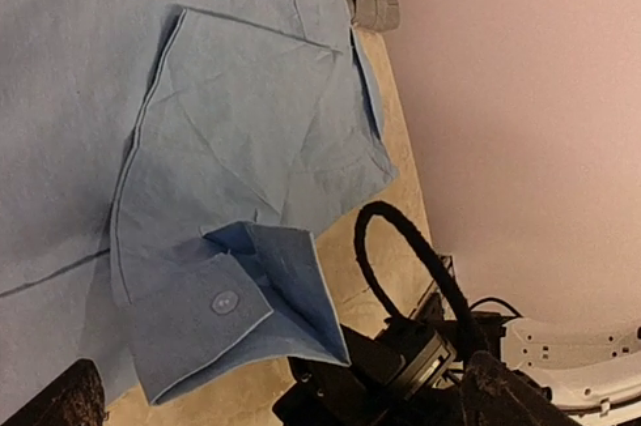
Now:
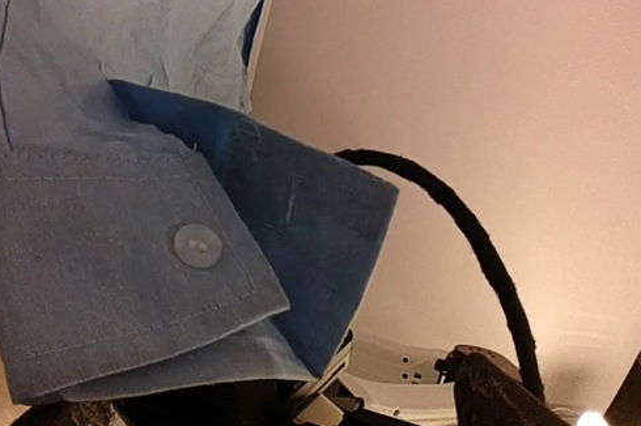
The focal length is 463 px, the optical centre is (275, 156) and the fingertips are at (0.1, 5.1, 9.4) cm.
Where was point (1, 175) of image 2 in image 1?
[129, 317]
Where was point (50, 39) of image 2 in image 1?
[153, 235]
